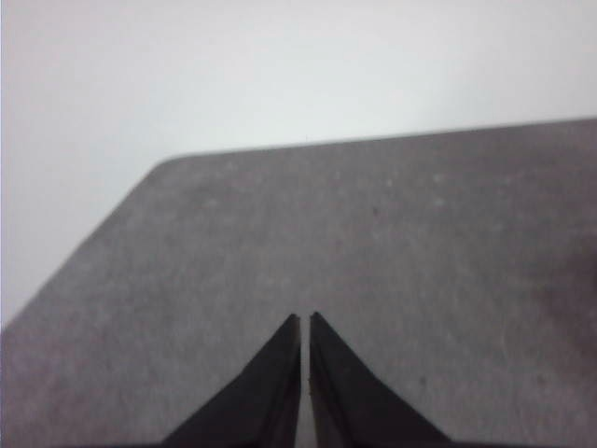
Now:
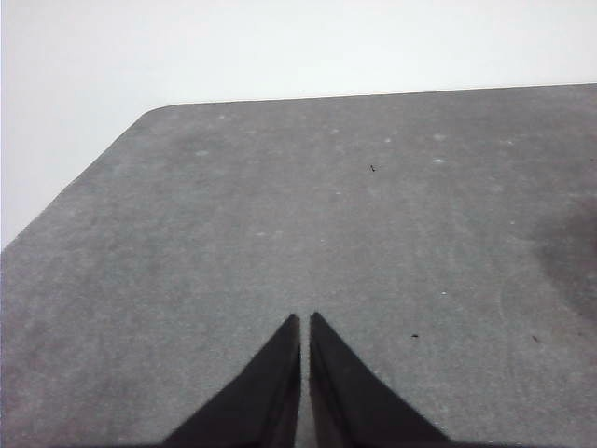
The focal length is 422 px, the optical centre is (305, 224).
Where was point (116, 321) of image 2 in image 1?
[133, 374]
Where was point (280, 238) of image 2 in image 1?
[288, 285]
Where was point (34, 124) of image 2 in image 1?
[50, 179]
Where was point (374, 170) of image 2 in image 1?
[377, 214]
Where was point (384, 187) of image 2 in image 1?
[387, 230]
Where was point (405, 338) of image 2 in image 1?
[413, 383]
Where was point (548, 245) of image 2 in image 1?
[549, 283]
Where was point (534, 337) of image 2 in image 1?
[538, 378]
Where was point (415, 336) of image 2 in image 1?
[423, 381]
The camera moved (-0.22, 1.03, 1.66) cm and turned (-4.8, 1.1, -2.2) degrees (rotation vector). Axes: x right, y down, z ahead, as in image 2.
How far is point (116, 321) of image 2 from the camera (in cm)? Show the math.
Same point in image 1: (133, 374)
Lens distortion: small
With the camera's turn undone = (133, 374) rotated by (4.8, -1.1, 2.2) degrees = (123, 330)
Disparity in y = 330 - 321 = 9 px, too small to triangulate
Estimated depth: about 29.7 cm
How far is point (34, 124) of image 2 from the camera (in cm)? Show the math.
Same point in image 1: (50, 179)
Lens distortion: small
With the camera's turn undone = (50, 179) rotated by (4.8, -1.1, 2.2) degrees = (38, 132)
Disparity in y = 132 - 124 = 8 px, too small to triangulate
Estimated depth: about 72.1 cm
